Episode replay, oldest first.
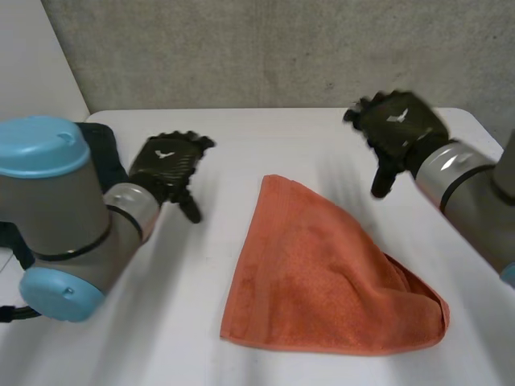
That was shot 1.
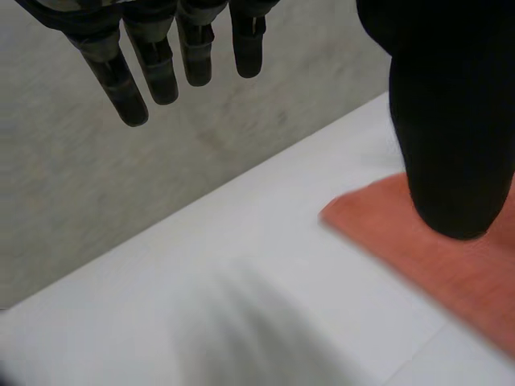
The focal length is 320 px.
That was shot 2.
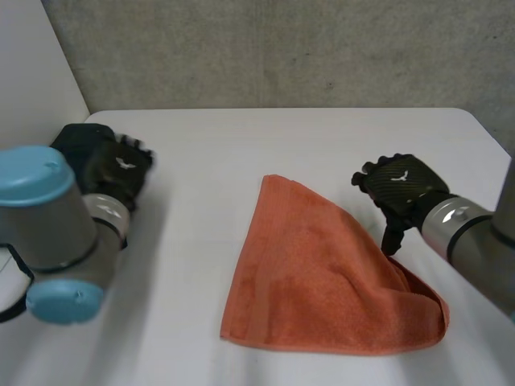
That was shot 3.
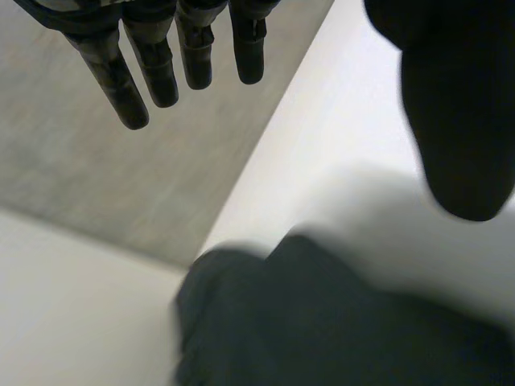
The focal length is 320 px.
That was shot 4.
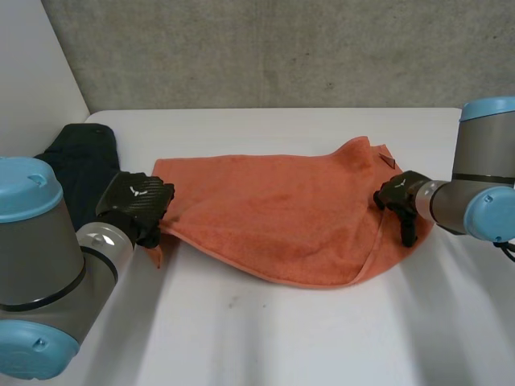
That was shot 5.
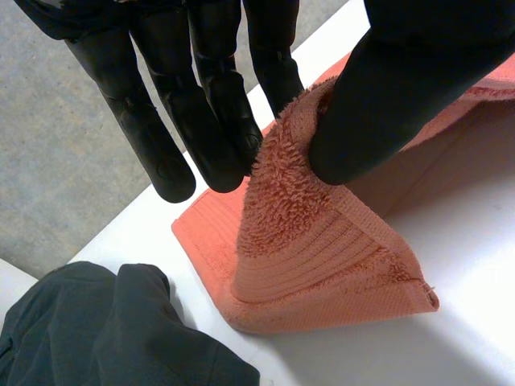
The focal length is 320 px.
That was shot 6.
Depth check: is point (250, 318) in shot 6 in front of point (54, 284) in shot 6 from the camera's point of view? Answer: yes
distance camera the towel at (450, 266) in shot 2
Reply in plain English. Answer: 248 mm.
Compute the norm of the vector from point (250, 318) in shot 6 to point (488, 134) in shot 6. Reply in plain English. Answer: About 222 mm.
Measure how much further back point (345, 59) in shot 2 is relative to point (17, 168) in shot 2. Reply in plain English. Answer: Around 253 mm, I think.
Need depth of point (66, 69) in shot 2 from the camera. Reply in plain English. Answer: It's roughly 540 mm from the lens.
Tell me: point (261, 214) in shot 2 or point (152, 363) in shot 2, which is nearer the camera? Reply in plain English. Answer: That's point (152, 363) in shot 2.
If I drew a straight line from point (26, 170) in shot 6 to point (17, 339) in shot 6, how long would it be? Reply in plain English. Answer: Approximately 353 mm.
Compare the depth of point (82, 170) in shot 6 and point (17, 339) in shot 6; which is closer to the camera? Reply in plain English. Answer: Point (17, 339) in shot 6 is closer to the camera.
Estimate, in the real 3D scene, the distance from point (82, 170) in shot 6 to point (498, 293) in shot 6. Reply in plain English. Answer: Just about 680 mm.
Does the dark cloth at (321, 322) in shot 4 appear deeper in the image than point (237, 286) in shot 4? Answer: no
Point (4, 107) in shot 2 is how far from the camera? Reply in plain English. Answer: That's 513 mm.
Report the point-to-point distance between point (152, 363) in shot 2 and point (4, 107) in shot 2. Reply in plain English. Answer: About 490 mm.
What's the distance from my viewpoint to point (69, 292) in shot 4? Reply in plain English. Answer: About 479 mm from the camera.
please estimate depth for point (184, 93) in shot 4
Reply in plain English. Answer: About 606 mm.
